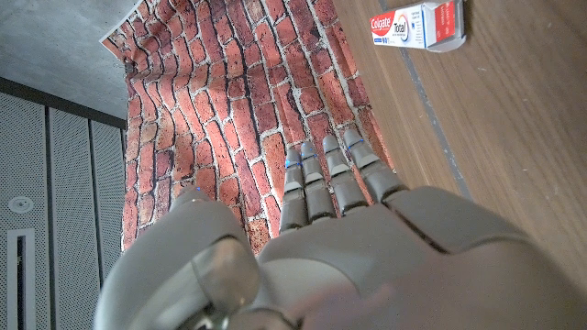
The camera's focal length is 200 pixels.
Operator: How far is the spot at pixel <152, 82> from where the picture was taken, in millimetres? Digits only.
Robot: 799
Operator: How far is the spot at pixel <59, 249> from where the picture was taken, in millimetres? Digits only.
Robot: 1006
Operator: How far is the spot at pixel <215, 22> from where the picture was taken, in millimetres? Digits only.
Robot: 791
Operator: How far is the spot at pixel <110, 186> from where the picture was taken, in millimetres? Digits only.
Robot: 1285
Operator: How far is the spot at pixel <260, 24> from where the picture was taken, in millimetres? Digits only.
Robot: 731
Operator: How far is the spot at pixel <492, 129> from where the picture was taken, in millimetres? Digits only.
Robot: 183
